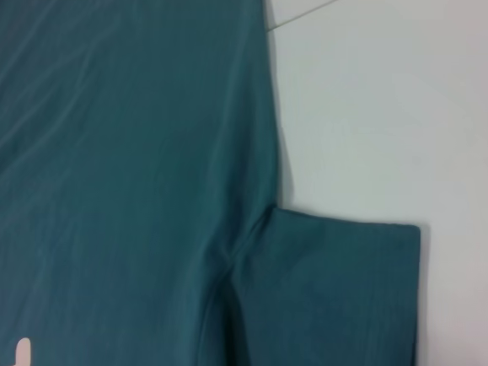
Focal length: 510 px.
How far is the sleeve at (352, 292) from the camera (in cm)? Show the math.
Physical size ≈ 9.3 cm
Endpoints: (232, 288), (417, 295)
Apparent size = √((417 - 232)² + (295 - 288)²) = 185 px
Depth = focal length · physical size / apparent size = 510 · 9.3 / 185 = 25.6 cm
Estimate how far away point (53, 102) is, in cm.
44.6
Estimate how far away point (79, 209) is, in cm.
36.6
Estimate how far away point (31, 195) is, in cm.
40.1
